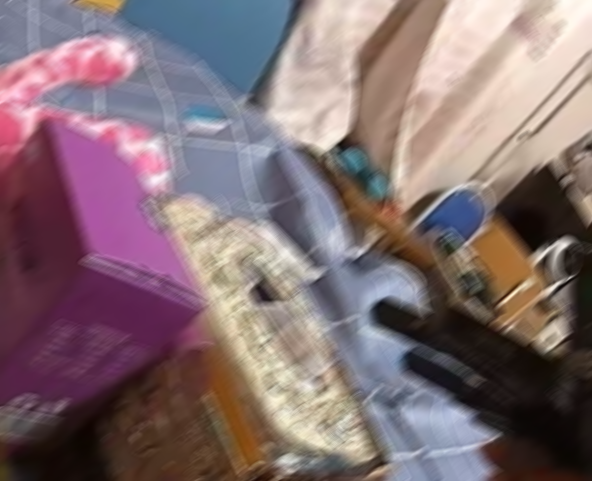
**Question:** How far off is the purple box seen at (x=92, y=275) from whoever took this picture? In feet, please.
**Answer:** 0.6 feet.

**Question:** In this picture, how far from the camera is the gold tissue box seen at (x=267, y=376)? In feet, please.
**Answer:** 0.7 feet.

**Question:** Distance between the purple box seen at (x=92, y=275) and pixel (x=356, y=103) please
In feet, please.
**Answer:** 4.6 feet.

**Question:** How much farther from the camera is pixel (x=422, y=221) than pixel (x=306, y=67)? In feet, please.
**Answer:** 3.2 feet.

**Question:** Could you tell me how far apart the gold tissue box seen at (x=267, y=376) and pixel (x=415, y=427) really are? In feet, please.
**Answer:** 1.5 feet.

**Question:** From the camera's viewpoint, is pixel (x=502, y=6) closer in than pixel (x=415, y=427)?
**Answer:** No.

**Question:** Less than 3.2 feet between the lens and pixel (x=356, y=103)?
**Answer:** No.

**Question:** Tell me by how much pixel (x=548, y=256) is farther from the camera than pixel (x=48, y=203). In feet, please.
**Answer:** 7.8 feet.

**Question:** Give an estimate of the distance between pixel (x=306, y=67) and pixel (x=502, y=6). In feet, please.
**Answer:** 2.2 feet.

